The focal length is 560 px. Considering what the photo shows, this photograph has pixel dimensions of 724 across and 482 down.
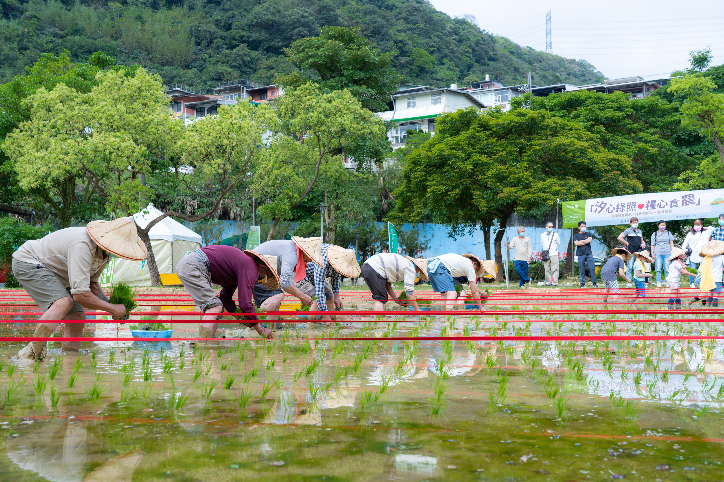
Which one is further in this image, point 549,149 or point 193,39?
point 193,39

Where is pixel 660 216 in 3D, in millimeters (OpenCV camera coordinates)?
(7841, -654, 14727)

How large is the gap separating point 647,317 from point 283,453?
8090 millimetres

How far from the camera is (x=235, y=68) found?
2662 inches

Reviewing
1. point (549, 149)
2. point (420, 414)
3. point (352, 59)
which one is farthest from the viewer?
point (352, 59)

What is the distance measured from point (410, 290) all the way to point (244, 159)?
11.6 m

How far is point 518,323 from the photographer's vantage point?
804 cm

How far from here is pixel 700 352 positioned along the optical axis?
5.36 metres

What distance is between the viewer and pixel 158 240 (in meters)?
19.6

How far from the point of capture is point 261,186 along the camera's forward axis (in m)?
21.0

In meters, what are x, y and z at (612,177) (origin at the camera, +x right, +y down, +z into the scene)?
(9.46, -2.40, 21.17)

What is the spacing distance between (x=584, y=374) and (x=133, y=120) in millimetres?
15431

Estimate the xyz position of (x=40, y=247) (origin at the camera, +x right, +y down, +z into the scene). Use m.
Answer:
(-2.84, 0.06, 4.96)

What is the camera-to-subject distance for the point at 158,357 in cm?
509

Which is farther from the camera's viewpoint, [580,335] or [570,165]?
[570,165]

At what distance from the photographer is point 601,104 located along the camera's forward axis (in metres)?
30.2

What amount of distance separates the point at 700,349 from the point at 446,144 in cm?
1744

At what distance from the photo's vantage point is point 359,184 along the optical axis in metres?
30.0

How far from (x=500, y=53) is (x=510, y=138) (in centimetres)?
6277

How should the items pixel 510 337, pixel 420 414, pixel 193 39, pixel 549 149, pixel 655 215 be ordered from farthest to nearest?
pixel 193 39 → pixel 549 149 → pixel 655 215 → pixel 510 337 → pixel 420 414

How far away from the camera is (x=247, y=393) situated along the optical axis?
3.42 metres

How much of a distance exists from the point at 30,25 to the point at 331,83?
4039 cm

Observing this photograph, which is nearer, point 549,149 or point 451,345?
point 451,345
